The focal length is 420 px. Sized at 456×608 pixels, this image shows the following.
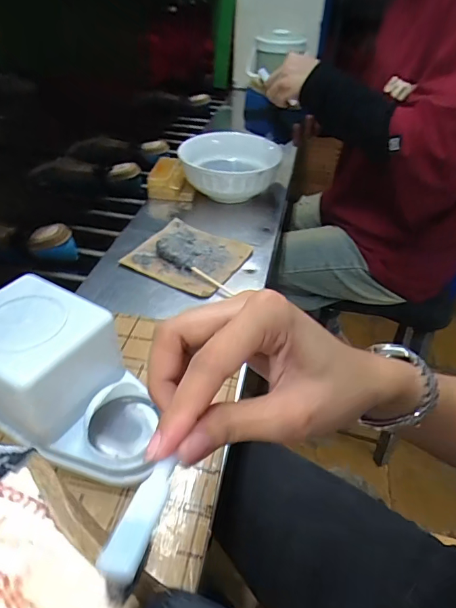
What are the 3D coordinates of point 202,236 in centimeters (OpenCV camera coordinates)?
(-3.9, -10.4, 64.5)

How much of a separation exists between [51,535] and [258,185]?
24.80 inches

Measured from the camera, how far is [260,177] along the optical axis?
2.288ft

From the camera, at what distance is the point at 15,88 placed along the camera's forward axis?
1389 millimetres

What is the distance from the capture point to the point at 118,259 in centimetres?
60.1

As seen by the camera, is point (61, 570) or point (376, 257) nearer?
point (61, 570)

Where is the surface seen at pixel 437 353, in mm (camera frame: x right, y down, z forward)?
(804, 191, 1612)

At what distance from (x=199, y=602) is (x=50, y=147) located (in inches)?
67.06

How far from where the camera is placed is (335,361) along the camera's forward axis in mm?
212

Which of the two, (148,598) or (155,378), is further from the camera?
(155,378)

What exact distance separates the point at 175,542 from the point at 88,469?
0.286ft

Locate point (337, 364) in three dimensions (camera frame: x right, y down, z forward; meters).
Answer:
(0.056, 0.031, 0.212)

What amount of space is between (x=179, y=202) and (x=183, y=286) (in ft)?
0.820

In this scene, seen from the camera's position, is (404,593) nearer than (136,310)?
Yes

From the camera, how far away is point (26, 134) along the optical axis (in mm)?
1537

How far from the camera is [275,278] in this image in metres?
0.852

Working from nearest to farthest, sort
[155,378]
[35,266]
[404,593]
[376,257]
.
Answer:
[155,378]
[404,593]
[35,266]
[376,257]

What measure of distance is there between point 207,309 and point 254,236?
47.0 cm

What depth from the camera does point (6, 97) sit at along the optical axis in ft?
4.681

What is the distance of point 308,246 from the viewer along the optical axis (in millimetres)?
834

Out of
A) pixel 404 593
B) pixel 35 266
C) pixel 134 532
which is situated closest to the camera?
pixel 134 532

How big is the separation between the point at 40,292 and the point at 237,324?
0.797 feet

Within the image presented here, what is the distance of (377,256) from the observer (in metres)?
0.775
